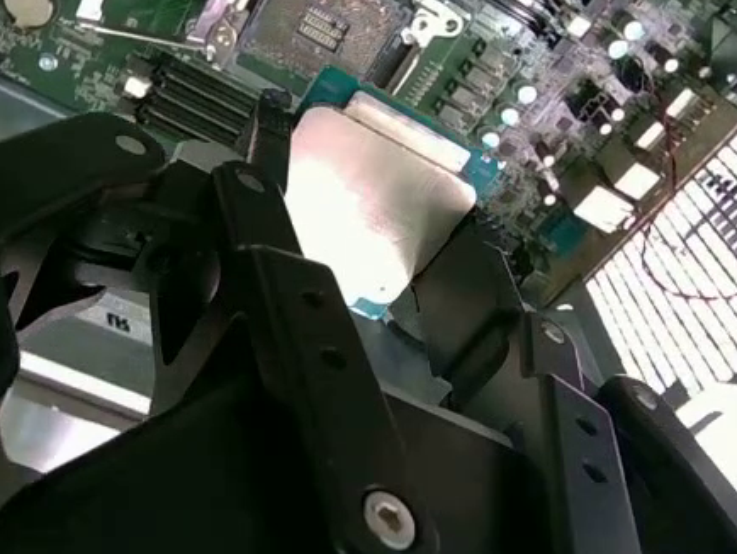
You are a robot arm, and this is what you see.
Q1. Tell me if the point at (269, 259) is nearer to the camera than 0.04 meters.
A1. No.

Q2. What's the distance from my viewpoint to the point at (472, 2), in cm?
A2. 27.8 centimeters.

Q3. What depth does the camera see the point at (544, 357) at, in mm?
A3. 113 millimeters.

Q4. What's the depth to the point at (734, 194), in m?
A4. 0.272 meters.

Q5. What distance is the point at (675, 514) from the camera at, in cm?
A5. 10.1 centimeters.

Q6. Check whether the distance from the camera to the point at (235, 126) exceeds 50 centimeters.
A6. No.

